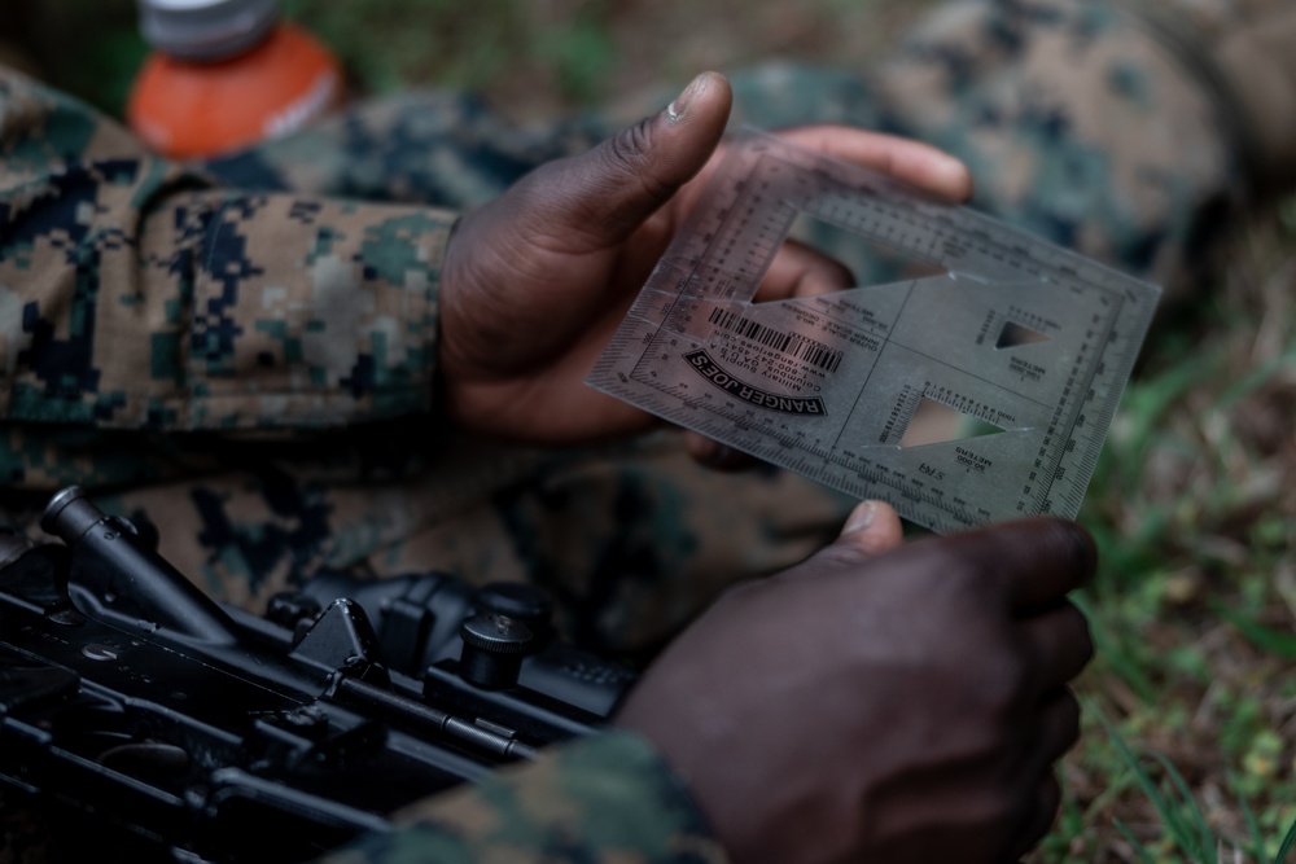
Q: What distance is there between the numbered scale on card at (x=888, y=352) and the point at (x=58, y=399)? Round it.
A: ~22 centimeters
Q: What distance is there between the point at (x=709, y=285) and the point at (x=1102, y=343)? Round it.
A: ~10 centimeters
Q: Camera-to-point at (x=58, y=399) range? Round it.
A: ~48 centimeters
